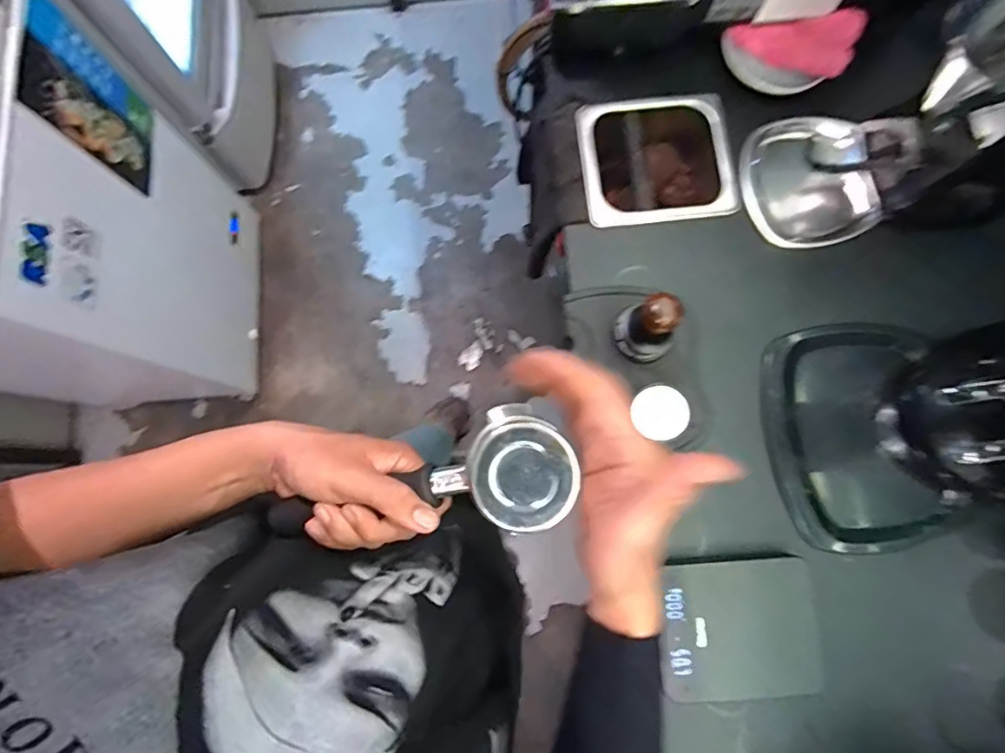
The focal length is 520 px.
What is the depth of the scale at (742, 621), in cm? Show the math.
Edge pixels: (661, 639), (820, 639)
Real span ≈ 15.9 cm
Apparent span = 820 − 661 = 159 px
Depth = focal length × real span / apparent span = 520 × 15.9 / 159 = 52.0 cm
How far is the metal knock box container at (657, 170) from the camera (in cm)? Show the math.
Edge pixels: (581, 172), (730, 154)
Real span ≈ 19.7 cm
Apparent span = √((730 − 581)² + (172 − 154)²) = 150 px
Depth = focal length × real span / apparent span = 520 × 19.7 / 150 = 68.3 cm
